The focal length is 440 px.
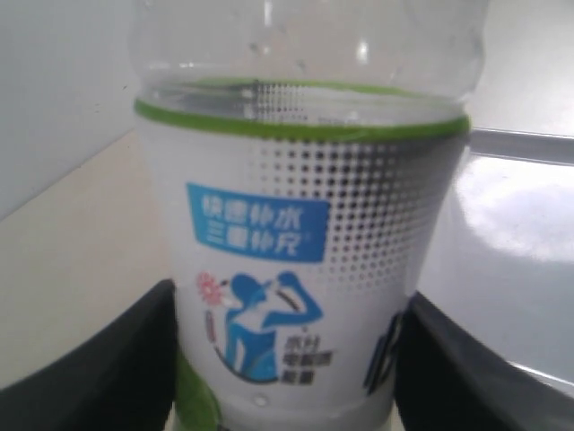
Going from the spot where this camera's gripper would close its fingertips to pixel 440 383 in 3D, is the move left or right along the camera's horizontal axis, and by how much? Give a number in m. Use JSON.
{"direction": "right", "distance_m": 0.028}

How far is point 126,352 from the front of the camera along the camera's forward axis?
3.23 inches

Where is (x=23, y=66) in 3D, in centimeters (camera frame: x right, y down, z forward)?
(-22.2, -10.9, 37.9)

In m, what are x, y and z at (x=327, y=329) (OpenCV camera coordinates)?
(0.007, 0.024, 0.078)

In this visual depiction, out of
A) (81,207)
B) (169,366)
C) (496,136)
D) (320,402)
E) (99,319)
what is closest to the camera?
(320,402)

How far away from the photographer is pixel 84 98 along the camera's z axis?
434 mm

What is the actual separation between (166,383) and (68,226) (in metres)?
0.29

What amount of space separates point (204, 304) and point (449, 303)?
0.18 m

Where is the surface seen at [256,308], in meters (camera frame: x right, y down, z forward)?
(-0.005, 0.019, 0.075)

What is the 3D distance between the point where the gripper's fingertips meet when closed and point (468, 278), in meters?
0.15

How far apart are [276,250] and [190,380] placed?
4.1 centimetres

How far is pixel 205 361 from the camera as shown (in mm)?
85

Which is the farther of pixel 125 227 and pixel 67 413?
pixel 125 227

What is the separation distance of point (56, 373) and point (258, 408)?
0.116ft

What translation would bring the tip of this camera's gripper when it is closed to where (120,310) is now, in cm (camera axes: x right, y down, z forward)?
(-10.2, 3.8, 15.0)

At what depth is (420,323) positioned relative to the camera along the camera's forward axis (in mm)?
97

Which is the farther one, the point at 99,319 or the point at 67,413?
the point at 99,319

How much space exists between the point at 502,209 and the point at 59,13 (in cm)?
39.4

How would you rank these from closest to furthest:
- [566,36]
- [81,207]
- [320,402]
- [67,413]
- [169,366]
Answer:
[67,413]
[320,402]
[169,366]
[81,207]
[566,36]

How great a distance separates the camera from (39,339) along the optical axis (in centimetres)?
26.4

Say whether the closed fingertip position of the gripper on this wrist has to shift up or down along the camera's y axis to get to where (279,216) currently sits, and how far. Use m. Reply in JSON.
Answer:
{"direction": "up", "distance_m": 0.029}

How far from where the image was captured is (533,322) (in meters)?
0.21

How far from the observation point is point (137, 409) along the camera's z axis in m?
0.09

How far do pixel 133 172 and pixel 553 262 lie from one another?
338 mm

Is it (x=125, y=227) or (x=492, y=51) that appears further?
(x=492, y=51)

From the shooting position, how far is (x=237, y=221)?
0.228 feet

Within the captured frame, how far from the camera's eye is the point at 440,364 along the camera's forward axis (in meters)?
0.09
